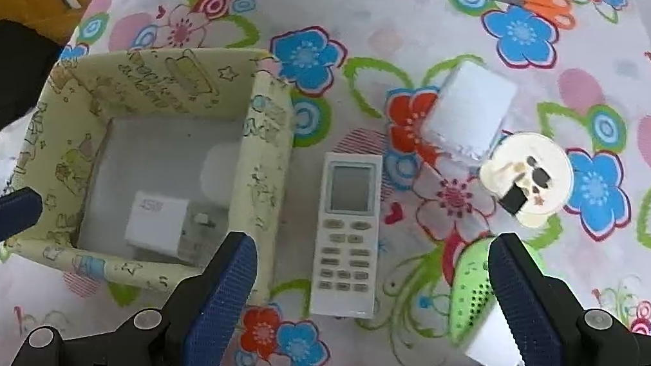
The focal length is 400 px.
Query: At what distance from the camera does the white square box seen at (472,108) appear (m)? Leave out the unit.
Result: 0.307
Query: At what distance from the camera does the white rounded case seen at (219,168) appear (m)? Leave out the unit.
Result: 0.287
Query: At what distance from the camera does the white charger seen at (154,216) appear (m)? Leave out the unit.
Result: 0.259
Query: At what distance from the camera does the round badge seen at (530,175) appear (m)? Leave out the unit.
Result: 0.302
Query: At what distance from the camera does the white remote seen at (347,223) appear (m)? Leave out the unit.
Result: 0.276
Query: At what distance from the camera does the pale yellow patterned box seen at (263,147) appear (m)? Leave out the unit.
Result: 0.233
